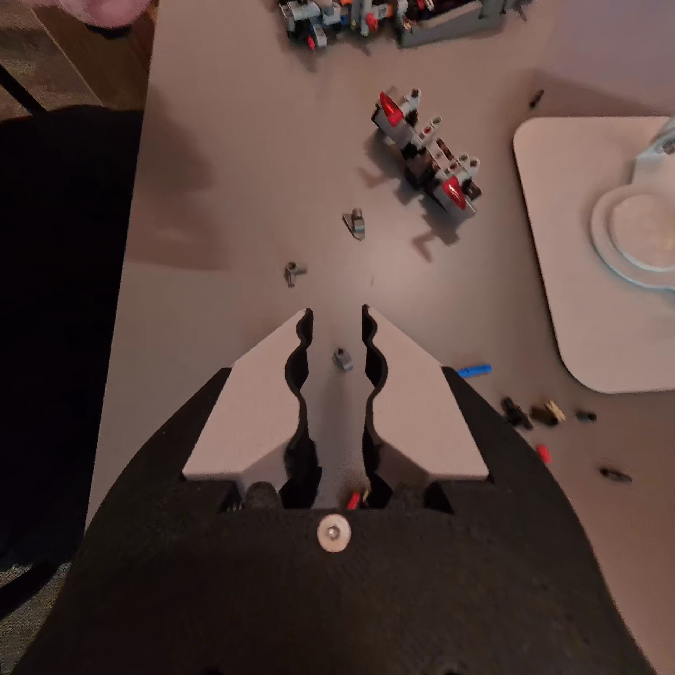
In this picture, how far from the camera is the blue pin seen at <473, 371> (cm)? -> 19.1 cm.
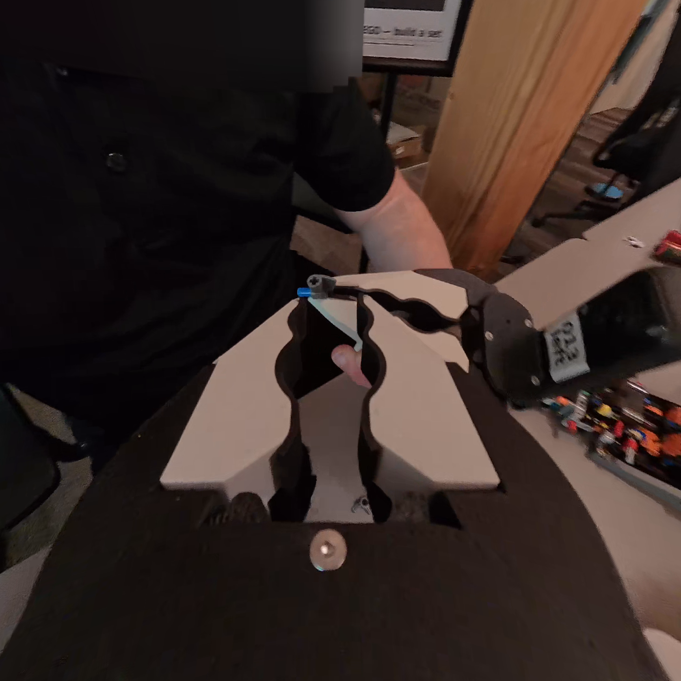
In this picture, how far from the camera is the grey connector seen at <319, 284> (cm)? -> 15.8 cm.
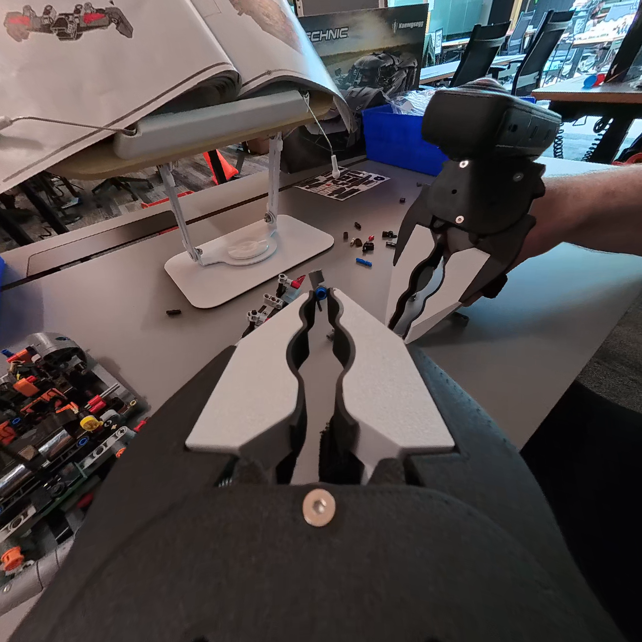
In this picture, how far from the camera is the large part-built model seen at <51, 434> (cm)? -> 18.2 cm.
